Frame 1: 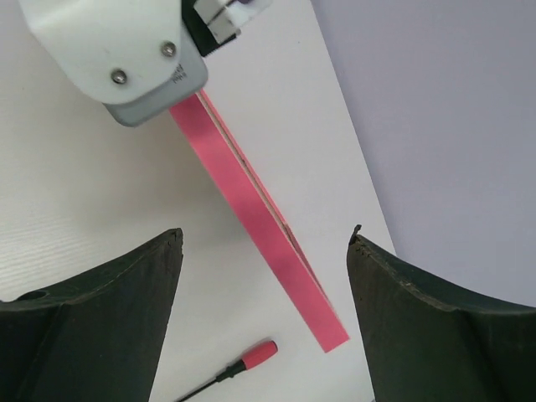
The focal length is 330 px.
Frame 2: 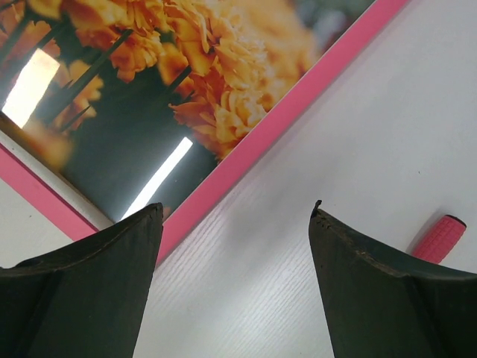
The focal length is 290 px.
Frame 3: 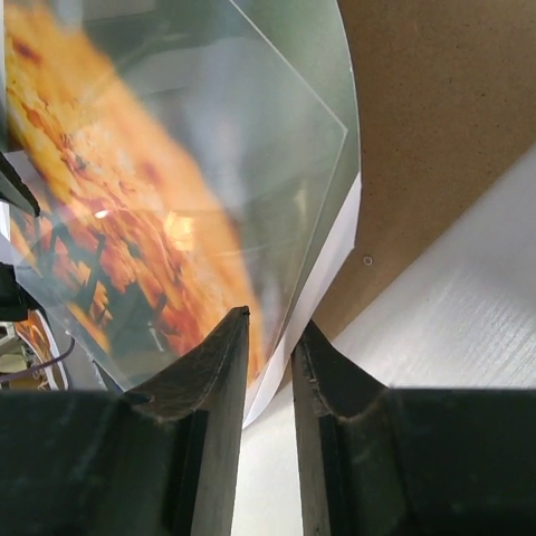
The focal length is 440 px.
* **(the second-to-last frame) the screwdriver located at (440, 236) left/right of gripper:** right
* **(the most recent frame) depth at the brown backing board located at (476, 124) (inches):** 5.5
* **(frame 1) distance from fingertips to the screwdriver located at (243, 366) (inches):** 15.0
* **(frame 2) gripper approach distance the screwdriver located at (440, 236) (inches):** 1.7
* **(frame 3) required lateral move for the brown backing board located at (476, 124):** right
